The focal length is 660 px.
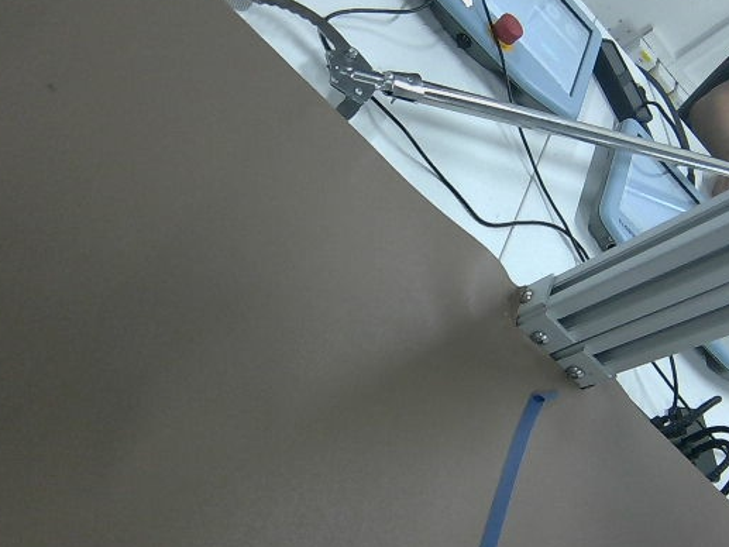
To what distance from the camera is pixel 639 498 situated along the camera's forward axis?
1.278ft

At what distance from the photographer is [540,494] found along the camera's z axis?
1.124 ft

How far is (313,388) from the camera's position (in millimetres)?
288

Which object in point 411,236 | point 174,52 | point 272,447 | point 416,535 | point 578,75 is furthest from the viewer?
point 578,75

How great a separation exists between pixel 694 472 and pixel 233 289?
345 mm

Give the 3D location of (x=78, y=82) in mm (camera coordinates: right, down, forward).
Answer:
(-120, -80, 283)

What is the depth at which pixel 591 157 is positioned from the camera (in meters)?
0.759

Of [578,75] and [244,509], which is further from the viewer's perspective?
[578,75]

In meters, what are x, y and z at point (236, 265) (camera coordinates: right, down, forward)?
(-0.056, -0.003, 0.291)

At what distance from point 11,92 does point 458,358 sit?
0.237 meters

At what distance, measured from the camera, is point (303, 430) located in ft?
0.907

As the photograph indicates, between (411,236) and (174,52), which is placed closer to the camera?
(174,52)

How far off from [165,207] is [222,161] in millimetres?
41

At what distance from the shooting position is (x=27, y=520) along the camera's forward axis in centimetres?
20.7

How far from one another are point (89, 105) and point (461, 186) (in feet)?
1.217

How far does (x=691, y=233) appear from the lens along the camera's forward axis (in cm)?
30.4

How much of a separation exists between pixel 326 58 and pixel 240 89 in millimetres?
206

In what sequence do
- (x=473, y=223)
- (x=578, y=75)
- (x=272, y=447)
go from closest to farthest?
(x=272, y=447), (x=473, y=223), (x=578, y=75)

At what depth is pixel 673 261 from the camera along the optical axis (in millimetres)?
311

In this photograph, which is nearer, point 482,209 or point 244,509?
point 244,509

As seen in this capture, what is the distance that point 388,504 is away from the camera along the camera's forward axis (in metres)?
0.285

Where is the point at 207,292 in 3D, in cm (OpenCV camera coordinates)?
(-6.6, 0.8, 27.7)

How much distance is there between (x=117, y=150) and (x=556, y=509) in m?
0.280
